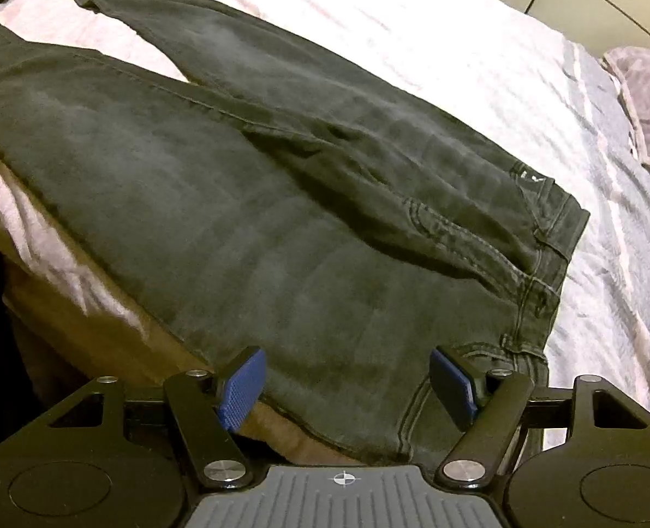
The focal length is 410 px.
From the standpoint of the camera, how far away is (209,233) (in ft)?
1.029

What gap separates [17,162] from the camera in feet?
0.961

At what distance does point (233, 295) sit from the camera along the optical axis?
296mm

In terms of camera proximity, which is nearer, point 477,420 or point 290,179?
point 477,420

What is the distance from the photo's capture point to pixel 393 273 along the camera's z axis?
0.334 meters

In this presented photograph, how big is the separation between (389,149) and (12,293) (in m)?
0.512

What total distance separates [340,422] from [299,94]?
1.092 ft

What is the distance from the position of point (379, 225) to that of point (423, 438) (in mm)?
177

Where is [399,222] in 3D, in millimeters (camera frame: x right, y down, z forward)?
(63, -35, 340)

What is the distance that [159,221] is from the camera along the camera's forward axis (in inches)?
12.08

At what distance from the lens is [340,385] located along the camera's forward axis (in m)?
0.281

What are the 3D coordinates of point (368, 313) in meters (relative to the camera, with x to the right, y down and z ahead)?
(0.034, 0.038, 0.313)

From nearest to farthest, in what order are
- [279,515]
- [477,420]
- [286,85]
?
[279,515], [477,420], [286,85]

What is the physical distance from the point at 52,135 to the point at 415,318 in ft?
1.238

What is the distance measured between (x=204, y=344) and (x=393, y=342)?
140 millimetres

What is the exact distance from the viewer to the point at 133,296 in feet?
0.912

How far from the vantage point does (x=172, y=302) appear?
282 millimetres

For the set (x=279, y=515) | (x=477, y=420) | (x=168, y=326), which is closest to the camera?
(x=279, y=515)

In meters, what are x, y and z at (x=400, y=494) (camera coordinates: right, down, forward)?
(0.011, 0.036, 0.054)

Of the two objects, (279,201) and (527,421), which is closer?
(527,421)

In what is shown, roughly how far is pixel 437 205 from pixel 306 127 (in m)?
0.148

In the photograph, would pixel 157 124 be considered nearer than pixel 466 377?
No

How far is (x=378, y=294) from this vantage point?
1.058 ft
